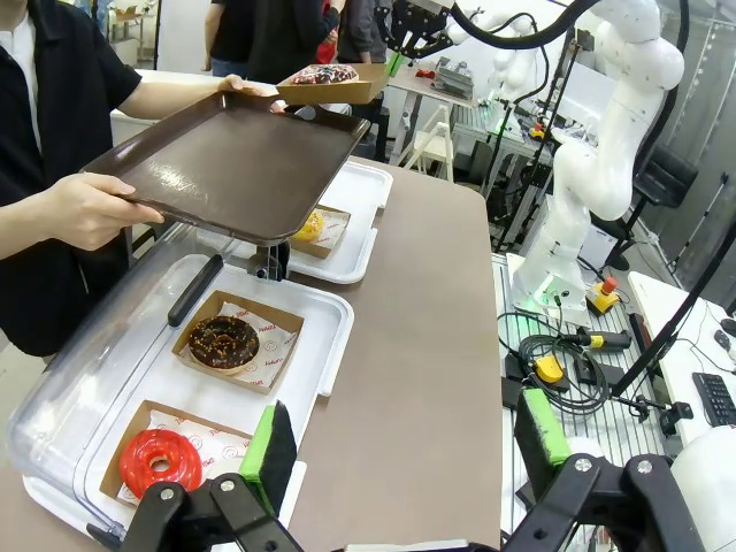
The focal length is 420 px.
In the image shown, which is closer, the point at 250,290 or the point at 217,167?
the point at 217,167

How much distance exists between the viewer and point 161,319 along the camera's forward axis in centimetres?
55.5

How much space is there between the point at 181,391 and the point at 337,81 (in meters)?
0.46

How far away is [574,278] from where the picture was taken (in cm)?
97.5

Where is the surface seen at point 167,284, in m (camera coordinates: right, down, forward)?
(-0.307, 0.005, 0.591)

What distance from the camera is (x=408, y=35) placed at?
520mm

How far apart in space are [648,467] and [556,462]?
28 millimetres

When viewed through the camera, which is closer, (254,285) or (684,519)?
(684,519)

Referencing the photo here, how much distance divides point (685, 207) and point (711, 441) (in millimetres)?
3587

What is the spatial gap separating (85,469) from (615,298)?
1237 mm

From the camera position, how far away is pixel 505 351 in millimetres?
862

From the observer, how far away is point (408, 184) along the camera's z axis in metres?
1.05

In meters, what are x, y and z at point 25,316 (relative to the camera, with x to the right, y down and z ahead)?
(-0.485, 0.050, 0.449)

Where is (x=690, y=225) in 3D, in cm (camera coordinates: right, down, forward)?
(273.3, -46.9, 275.6)

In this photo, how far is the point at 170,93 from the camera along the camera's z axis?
2.148ft

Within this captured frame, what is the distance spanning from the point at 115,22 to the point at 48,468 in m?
4.22

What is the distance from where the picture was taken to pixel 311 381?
531mm

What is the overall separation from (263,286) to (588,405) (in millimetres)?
670

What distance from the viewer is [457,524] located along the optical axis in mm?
423

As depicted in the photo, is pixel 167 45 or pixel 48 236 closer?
pixel 48 236

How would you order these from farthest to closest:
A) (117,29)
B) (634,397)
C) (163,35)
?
(117,29) > (163,35) > (634,397)

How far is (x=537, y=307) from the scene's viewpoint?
0.99m

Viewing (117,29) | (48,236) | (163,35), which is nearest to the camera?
(48,236)
